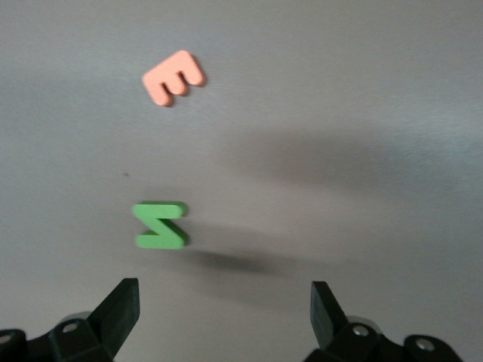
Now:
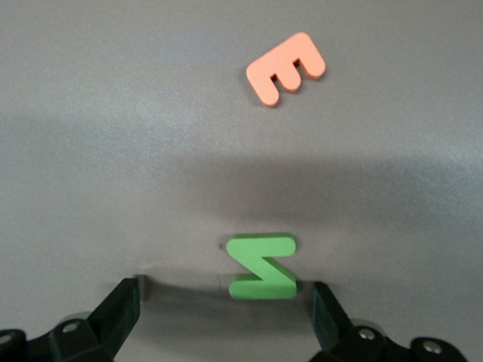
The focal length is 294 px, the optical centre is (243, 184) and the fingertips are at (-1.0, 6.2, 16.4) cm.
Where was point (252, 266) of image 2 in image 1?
[150, 225]
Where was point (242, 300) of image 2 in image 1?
[145, 248]
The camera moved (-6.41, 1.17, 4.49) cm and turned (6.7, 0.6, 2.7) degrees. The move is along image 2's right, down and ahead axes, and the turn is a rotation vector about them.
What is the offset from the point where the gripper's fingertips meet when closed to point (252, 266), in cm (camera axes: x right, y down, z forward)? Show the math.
Same point in image 1: (150, 225)
Lens distortion: small
Without the rotation = (150, 225) rotated by (-6.7, -0.6, -2.7) degrees = (147, 266)
Disparity in x = 147 − 252 = -105 px
Pixels from centre = 147 − 243 = -96 px
Depth = (focal length × move right − pixels from centre × move ahead) ÷ disparity = (294 × (-6.41) − (-96) × 4.49) ÷ (-105) = (-1884.54 − (-431.04)) ÷ (-105) = -1453.5 ÷ (-105) = 13.8 cm
Right of the camera = (x − centre x) × depth ÷ focal length = (252 − 243) × 13.8 ÷ 294 = 0.4 cm
Down from the camera = (y − centre y) × depth ÷ focal length = (266 − 184) × 13.8 ÷ 294 = 3.8 cm
From the fingertips = (right, down, depth) − fingertips = (0.4, 3.8, 13.8) − (-1.0, 6.2, 16.4) = (1.4, -2.4, -2.6) cm
Would closing now pinch that exact spot? no
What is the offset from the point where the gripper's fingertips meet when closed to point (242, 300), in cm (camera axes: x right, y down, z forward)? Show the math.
Same point in image 1: (145, 248)
Lens distortion: small
Without the rotation = (145, 248) rotated by (-6.7, -0.6, -2.7) degrees = (142, 290)
Disparity in x = 142 − 242 = -100 px
Pixels from centre = 142 − 243 = -101 px
Depth = (focal length × move right − pixels from centre × move ahead) ÷ disparity = (294 × (-6.41) − (-101) × 4.49) ÷ (-100) = (-1884.54 − (-453.49)) ÷ (-100) = -1431.05 ÷ (-100) = 14.3 cm
Right of the camera = (x − centre x) × depth ÷ focal length = (242 − 243) × 14.3 ÷ 294 = 0.0 cm
Down from the camera = (y − centre y) × depth ÷ focal length = (300 − 184) × 14.3 ÷ 294 = 5.6 cm
From the fingertips = (right, down, depth) − fingertips = (0.0, 5.6, 14.3) − (-1.0, 6.2, 16.4) = (1.0, -0.6, -2.1) cm
Would closing now pinch that exact spot? yes
